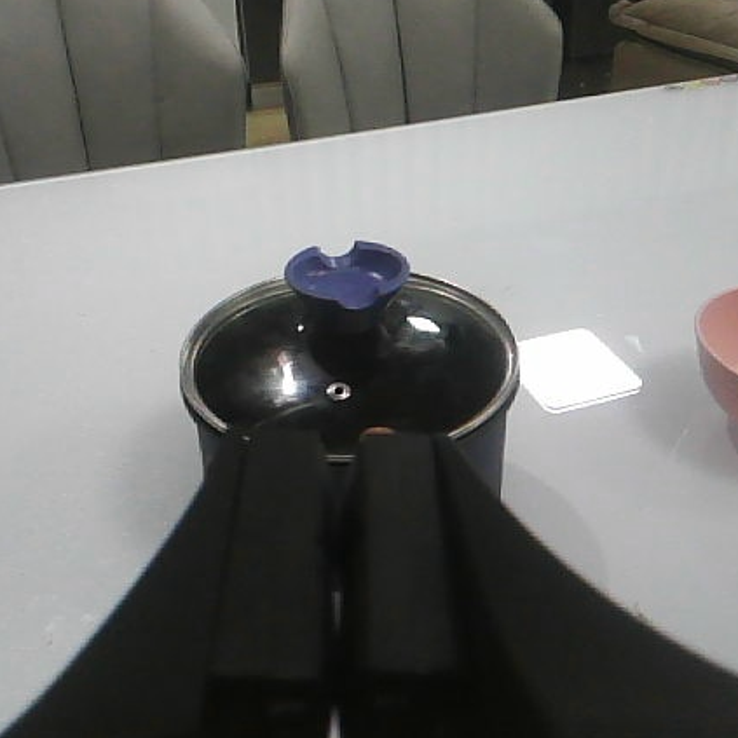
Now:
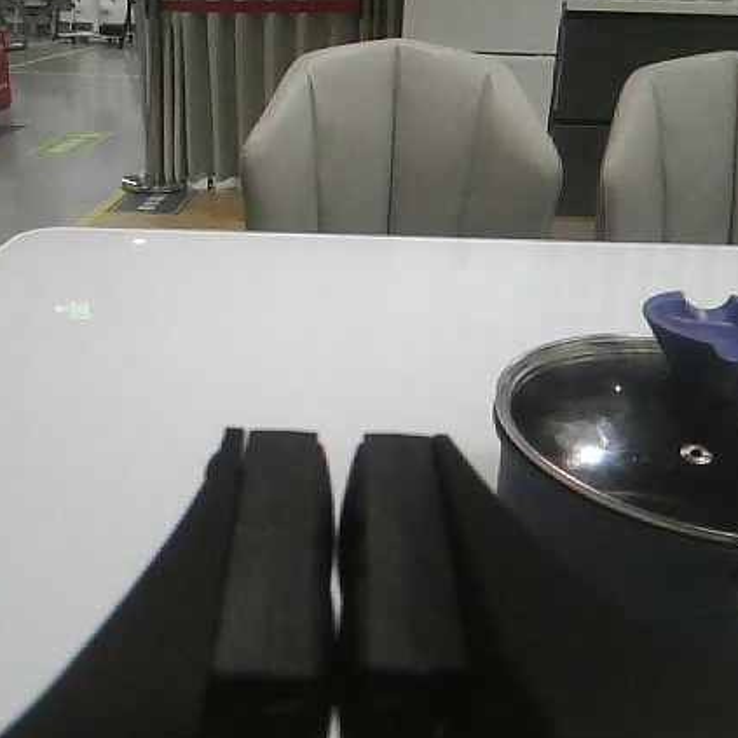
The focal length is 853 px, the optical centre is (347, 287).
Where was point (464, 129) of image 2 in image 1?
[140, 33]
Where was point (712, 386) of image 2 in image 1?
[347, 327]
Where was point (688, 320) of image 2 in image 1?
[322, 272]
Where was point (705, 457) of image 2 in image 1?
[346, 392]
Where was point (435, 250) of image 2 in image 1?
[127, 183]
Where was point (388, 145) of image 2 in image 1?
[63, 60]
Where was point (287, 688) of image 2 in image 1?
on the gripper
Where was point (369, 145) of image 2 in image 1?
[42, 63]
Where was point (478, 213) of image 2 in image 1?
[173, 117]
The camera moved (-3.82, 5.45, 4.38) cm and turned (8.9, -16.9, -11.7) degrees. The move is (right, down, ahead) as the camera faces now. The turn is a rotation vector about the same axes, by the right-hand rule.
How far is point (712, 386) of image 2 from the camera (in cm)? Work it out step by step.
In image 1: (347, 327)
Lens distortion: small
Without the rotation = (347, 327) rotated by (-8.9, 16.9, 11.7) degrees = (584, 493)
Parallax in x = 584 - 712 = -128 px
Pixels from centre = 584 - 347 = 237 px
Depth = (focal length * move right - pixels from centre * move ahead) / parallax = (853 * (-3.82) - 237 * 4.38) / (-128) = (-3258.46 - 1038.06) / (-128) = -4296.52 / (-128) = 33.6 cm
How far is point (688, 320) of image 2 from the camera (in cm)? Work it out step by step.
In image 1: (322, 272)
Lens distortion: small
Without the rotation = (322, 272) rotated by (-8.9, 16.9, 11.7) degrees = (569, 429)
Parallax in x = 569 - 688 = -119 px
Pixels from centre = 569 - 347 = 222 px
Depth = (focal length * move right - pixels from centre * move ahead) / parallax = (853 * (-3.82) - 222 * 4.38) / (-119) = (-3258.46 - 972.36) / (-119) = -4230.82 / (-119) = 35.6 cm
